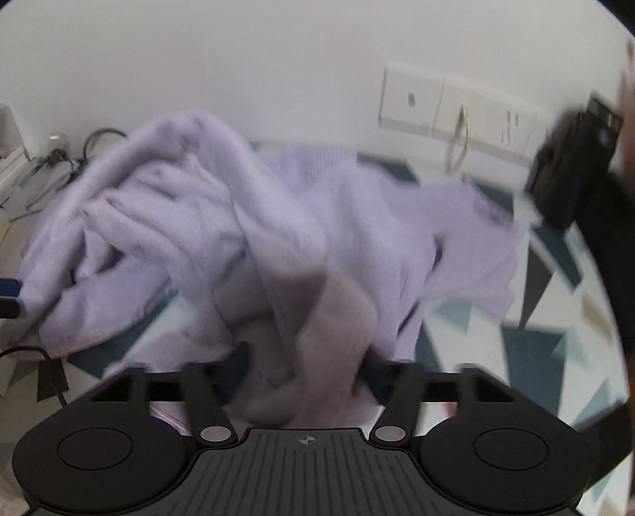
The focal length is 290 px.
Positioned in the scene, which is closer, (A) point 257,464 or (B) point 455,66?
(A) point 257,464

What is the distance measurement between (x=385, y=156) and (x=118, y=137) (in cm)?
53.1

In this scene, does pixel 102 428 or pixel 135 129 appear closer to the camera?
pixel 102 428

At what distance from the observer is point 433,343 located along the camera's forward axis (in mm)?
263

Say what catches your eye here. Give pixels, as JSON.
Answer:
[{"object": "crumpled lilac sweater", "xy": [245, 222]}]

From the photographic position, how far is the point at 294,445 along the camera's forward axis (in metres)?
0.054

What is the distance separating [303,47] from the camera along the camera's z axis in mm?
340

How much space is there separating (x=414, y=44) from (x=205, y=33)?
31.5 centimetres

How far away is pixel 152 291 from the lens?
10.94 inches

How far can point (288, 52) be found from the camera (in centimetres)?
35.0

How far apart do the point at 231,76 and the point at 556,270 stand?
58.3 cm

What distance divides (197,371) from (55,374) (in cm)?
28.0

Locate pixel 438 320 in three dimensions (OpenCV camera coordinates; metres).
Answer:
(0.139, 0.047, 0.278)

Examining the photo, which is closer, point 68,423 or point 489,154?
point 68,423

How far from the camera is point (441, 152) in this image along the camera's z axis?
426mm

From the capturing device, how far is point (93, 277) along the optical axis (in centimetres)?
24.0

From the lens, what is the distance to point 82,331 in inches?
9.36

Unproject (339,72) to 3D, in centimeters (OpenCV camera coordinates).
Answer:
(5.6, -29.9, 36.3)
